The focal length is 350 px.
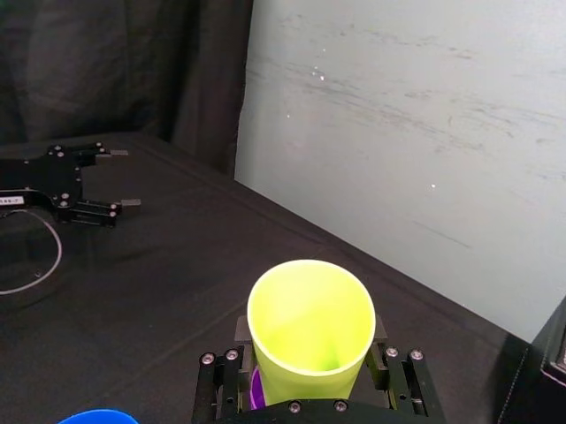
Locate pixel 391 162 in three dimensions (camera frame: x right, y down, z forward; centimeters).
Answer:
(21.9, -11.6, 72.7)

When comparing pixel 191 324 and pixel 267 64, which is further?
pixel 267 64

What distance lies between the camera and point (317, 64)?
783mm

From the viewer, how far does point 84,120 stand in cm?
73.2

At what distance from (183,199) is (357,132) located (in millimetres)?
405

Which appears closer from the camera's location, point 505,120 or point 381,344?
point 381,344

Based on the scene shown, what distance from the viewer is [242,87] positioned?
831mm

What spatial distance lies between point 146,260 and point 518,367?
17.48 inches

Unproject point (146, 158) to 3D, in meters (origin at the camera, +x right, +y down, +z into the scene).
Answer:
(-0.282, -0.119, 0.697)

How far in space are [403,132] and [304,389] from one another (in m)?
0.641

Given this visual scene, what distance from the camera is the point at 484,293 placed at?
672mm

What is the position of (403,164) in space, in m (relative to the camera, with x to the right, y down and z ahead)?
(0.239, -0.108, 0.710)

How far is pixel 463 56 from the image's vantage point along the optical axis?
58.5cm

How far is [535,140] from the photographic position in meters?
0.549

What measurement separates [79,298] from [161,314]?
9.1cm

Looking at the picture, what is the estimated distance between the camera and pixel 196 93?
85.6 centimetres

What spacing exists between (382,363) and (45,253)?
1.398 ft

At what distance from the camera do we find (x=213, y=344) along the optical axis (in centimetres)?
34.2

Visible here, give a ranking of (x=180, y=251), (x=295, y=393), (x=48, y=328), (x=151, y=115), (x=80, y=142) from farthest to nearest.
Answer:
(x=151, y=115)
(x=80, y=142)
(x=180, y=251)
(x=48, y=328)
(x=295, y=393)

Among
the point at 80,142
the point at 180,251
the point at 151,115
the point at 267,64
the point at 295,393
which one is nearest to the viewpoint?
the point at 295,393

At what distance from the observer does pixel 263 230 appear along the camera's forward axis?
53.3 cm

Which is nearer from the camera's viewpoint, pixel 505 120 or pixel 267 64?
pixel 505 120

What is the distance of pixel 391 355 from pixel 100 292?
1.104 feet
